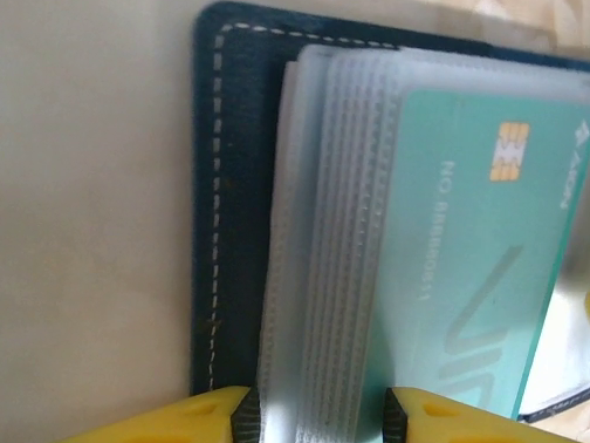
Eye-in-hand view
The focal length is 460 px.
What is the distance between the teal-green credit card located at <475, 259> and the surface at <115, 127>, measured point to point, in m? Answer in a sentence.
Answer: The teal-green credit card located at <475, 259> and the surface at <115, 127> are 0.069 meters apart.
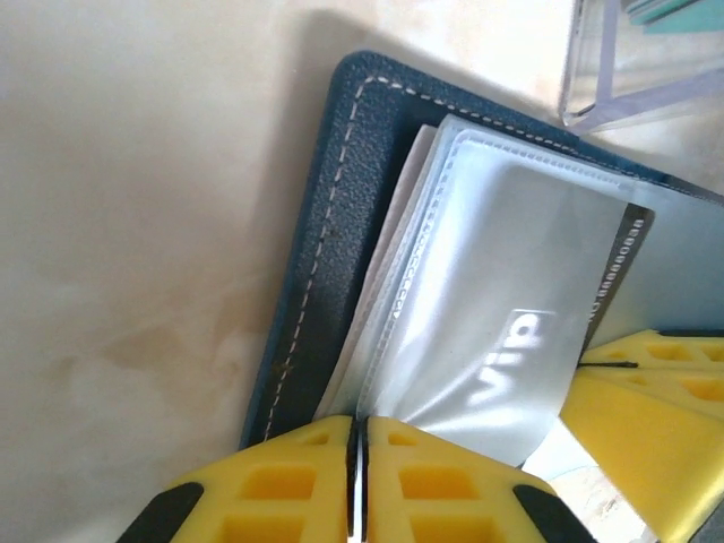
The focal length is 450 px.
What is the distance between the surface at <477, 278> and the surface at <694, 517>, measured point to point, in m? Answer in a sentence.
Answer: The surface at <477, 278> and the surface at <694, 517> are 0.071 meters apart.
